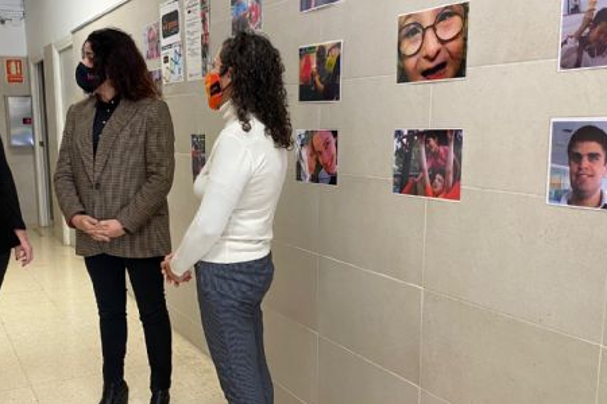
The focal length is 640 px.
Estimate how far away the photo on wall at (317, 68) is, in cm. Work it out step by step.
Edges: (320, 43), (320, 102)
Physical size ≈ 20.5 cm
Size in pixels = 102 - 43 = 59 px
Distance from the camera = focal length × physical size / size in pixels = 640 × 20.5 / 59 = 222.4 cm
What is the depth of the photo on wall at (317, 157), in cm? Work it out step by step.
Edges: (317, 129), (317, 183)
Physical size ≈ 19.4 cm
Size in pixels = 183 - 129 = 54 px
Distance from the camera = focal length × physical size / size in pixels = 640 × 19.4 / 54 = 229.9 cm
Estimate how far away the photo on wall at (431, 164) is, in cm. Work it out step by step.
Edges: (427, 129), (428, 197)
Physical size ≈ 19.3 cm
Size in pixels = √((428 - 427)² + (197 - 129)²) = 68 px
Distance from the camera = focal length × physical size / size in pixels = 640 × 19.3 / 68 = 181.6 cm
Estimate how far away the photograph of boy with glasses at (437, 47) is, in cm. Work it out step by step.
Edges: (433, 8), (432, 81)
Physical size ≈ 20.0 cm
Size in pixels = √((433 - 432)² + (81 - 8)²) = 73 px
Distance from the camera = focal length × physical size / size in pixels = 640 × 20.0 / 73 = 175.3 cm
